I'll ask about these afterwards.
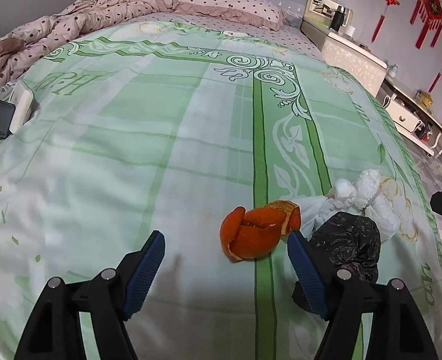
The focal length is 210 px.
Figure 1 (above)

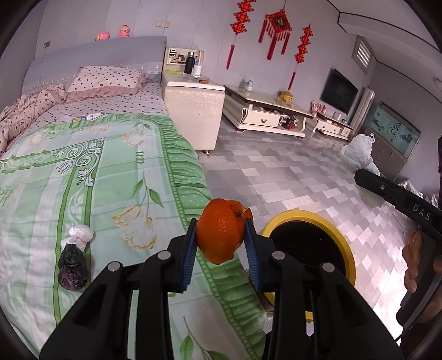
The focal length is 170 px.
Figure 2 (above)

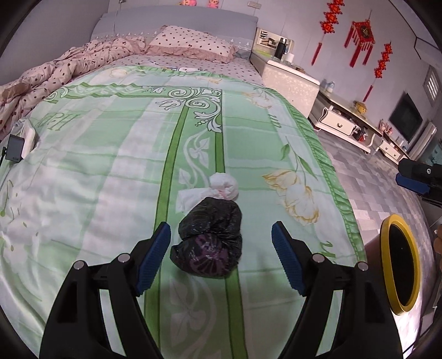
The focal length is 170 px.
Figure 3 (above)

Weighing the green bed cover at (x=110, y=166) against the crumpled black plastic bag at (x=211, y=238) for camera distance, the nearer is the crumpled black plastic bag.
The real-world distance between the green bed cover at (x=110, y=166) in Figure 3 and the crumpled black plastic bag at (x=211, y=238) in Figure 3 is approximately twenty-one centimetres.
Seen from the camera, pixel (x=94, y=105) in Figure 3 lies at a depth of thirty-four centimetres.
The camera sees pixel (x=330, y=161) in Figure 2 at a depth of two hundred twenty centimetres.
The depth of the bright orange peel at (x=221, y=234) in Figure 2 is ten centimetres.
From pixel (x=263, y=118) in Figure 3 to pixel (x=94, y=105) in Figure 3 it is forty-seven centimetres.
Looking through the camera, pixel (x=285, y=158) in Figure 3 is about thirty-two centimetres away.
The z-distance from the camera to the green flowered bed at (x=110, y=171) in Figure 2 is thirty-nine centimetres.
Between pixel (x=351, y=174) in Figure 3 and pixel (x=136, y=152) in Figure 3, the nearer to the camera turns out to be pixel (x=136, y=152) in Figure 3.
